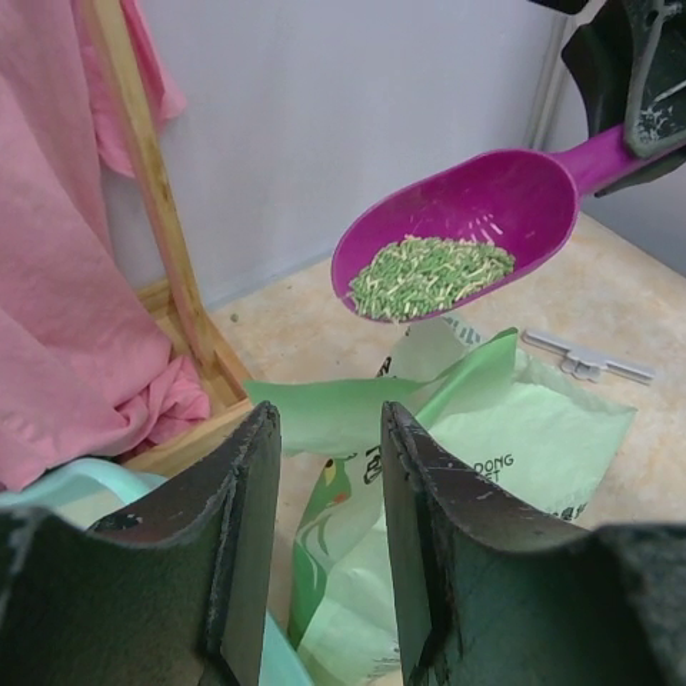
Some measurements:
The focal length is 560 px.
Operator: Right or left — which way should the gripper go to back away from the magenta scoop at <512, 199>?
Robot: left
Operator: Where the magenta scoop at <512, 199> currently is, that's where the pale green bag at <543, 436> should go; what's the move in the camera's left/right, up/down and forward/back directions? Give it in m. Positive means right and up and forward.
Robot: [-0.041, 0.123, -0.066]
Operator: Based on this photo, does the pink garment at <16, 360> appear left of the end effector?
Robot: yes
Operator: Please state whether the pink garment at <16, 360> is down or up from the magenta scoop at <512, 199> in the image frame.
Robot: down
